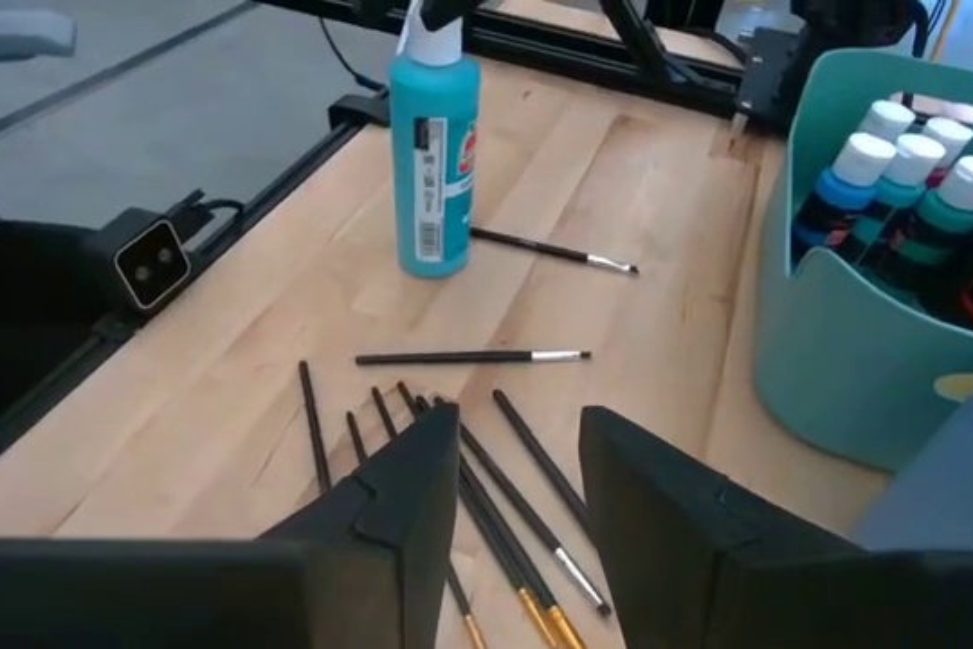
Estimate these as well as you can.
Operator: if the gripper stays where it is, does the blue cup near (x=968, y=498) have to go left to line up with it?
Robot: yes
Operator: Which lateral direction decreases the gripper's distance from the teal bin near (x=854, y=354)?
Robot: right
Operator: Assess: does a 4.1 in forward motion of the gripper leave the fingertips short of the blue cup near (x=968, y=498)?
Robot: no
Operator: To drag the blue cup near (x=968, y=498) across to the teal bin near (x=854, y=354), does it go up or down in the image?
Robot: up
